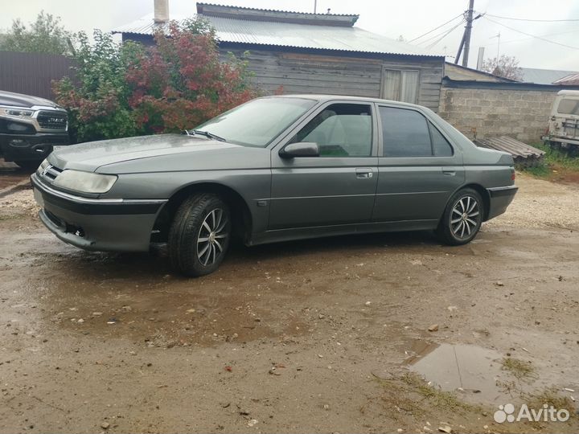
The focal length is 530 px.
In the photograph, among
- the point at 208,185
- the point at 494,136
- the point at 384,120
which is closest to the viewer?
the point at 208,185

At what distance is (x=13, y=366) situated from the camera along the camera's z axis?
9.59ft

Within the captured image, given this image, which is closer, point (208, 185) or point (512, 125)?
point (208, 185)

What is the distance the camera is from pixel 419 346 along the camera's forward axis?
3543 mm

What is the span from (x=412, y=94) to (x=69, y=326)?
52.2 feet

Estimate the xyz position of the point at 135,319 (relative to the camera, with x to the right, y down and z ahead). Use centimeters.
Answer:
(-105, 70, 362)

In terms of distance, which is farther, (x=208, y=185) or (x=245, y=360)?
(x=208, y=185)

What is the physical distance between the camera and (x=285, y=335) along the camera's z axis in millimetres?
3557

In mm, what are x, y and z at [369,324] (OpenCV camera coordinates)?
(581, 779, 3850)

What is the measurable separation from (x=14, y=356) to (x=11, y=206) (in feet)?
13.8

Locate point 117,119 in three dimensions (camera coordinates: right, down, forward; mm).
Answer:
(-3325, -1892, 10273)

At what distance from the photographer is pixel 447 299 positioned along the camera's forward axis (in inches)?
174

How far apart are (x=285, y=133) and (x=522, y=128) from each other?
15.4m

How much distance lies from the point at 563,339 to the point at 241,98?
8.17m

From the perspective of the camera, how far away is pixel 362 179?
205 inches

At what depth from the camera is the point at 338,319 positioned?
388 cm

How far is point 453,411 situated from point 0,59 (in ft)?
45.6

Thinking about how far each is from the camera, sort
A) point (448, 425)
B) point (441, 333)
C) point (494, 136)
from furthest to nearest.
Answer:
1. point (494, 136)
2. point (441, 333)
3. point (448, 425)

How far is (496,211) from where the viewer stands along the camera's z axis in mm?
6383

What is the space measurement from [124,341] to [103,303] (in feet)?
2.18

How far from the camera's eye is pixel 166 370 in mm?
2990

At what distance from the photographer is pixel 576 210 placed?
9.27 m

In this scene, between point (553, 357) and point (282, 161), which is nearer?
point (553, 357)
